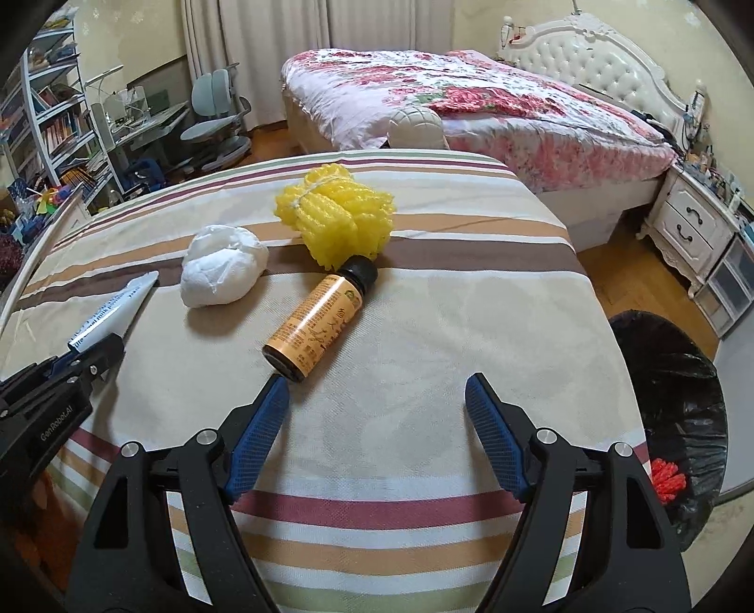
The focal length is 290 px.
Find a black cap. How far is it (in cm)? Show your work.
Position in the image: (360, 273)
Edge pixels: (346, 259), (373, 284)
Span in the image = sqrt((373 - 346)^2 + (284 - 259)^2) = 37 px
Real span: about 1.9 cm
Distance = focal length * real span / span in the image = 290 * 1.9 / 37 = 14.9 cm
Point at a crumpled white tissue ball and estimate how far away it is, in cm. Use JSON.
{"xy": [221, 266], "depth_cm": 13.7}
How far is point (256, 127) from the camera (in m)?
2.169
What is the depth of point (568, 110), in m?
0.579
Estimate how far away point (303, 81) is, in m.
0.842
